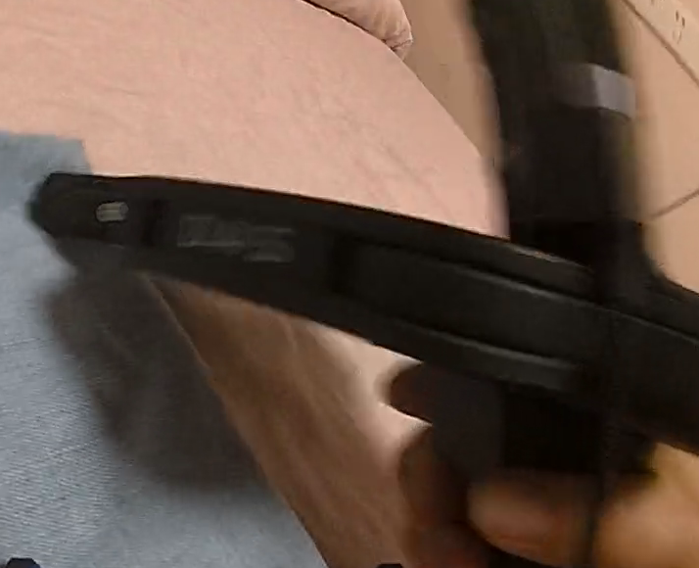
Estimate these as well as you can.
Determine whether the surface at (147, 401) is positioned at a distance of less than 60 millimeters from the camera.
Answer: No.
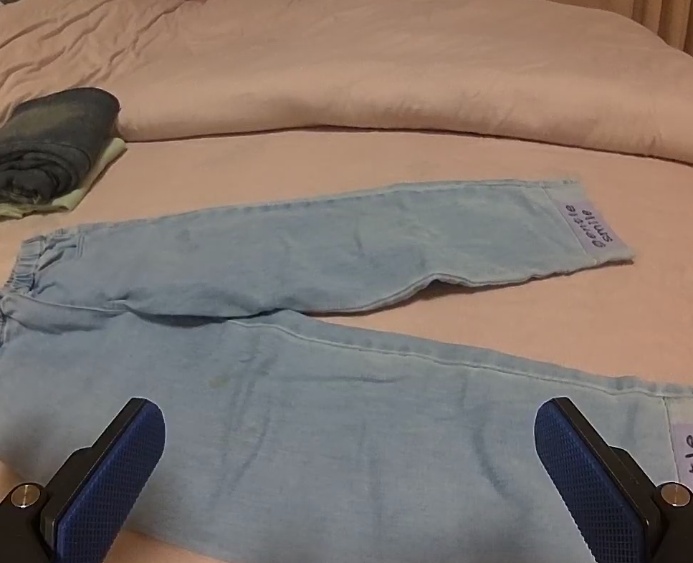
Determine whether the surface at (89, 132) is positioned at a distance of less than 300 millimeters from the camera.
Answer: No.
